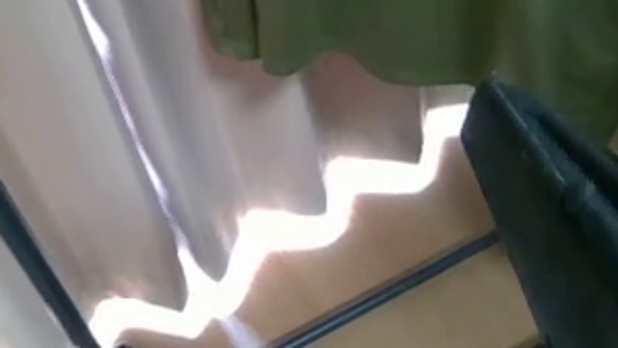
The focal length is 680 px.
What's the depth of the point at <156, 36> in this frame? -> roughly 671 millimetres
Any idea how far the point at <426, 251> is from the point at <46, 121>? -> roughly 550 millimetres
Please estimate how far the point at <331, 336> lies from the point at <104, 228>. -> roughly 325 millimetres
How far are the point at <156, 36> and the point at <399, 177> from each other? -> roughly 502 millimetres
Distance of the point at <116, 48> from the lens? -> roughly 639 millimetres
